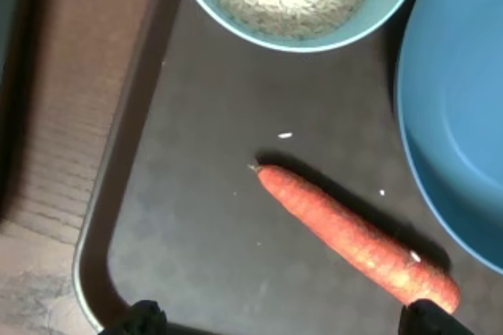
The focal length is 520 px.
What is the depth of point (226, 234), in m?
0.282
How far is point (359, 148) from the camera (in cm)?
28.8
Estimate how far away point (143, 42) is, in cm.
27.0
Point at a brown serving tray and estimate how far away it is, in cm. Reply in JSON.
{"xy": [192, 245], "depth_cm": 28.1}
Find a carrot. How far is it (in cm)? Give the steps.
Position in the image: (414, 280)
Opposite edges: (259, 178), (455, 307)
Size in pixels = √((455 - 259)² + (307 - 178)²) = 235 px
True size ≈ 12.5 cm
Depth = focal length · true size / size in pixels = 520 · 12.5 / 235 = 27.7 cm
